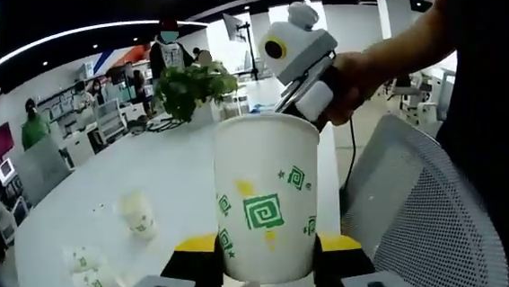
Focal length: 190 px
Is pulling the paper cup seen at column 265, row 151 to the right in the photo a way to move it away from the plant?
yes
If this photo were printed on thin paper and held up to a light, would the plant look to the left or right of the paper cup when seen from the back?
right
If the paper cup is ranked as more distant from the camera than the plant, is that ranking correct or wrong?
wrong
